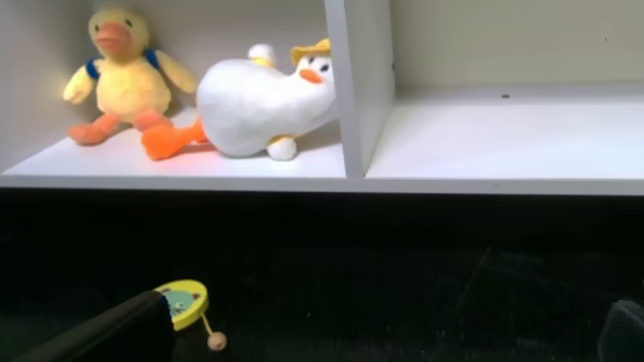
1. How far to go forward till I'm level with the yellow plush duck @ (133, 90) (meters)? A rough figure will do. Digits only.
0.33
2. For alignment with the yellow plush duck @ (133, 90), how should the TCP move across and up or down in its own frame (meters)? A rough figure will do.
0.24 left, then 0.06 down
